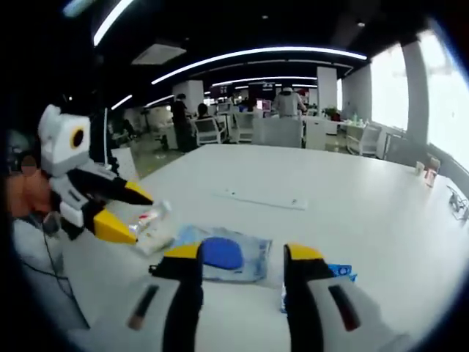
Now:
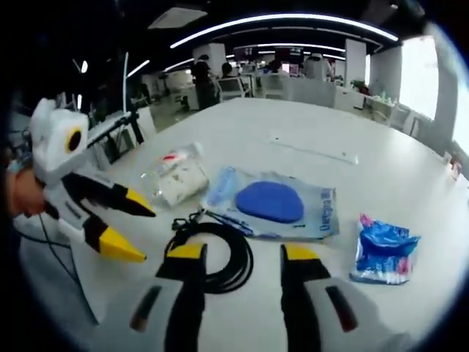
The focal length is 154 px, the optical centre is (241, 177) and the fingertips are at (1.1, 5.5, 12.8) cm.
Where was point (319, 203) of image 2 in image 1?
[256, 253]
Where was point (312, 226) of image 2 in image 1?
[248, 272]
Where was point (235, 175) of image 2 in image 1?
[193, 232]
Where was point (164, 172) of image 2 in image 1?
[140, 228]
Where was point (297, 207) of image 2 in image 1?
[237, 257]
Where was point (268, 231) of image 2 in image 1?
[214, 275]
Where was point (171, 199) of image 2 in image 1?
[146, 250]
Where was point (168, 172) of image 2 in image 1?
[143, 229]
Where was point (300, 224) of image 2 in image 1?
[238, 270]
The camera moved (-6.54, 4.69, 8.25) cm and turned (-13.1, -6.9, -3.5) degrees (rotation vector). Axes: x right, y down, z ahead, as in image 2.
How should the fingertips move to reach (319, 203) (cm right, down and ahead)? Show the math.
Same point in image 1: (256, 253)
Lens distortion: too large to triangulate
Depth by eye ≈ 21.9 cm
Right of the camera ≈ 12.5 cm
Down from the camera ≈ 4.0 cm
Offset = (right, down, depth) − fingertips = (12.5, 4.0, 21.9) − (1.1, 5.5, 12.8) = (11.4, -1.5, 9.1) cm
Would the fingertips close on that exact spot? no
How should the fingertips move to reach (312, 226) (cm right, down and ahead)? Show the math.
Same point in image 1: (248, 272)
Lens distortion: too large to triangulate
Depth by eye ≈ 19.3 cm
Right of the camera ≈ 10.1 cm
Down from the camera ≈ 6.9 cm
Offset = (right, down, depth) − fingertips = (10.1, 6.9, 19.3) − (1.1, 5.5, 12.8) = (9.0, 1.4, 6.5) cm
Would the fingertips close on that exact spot? no
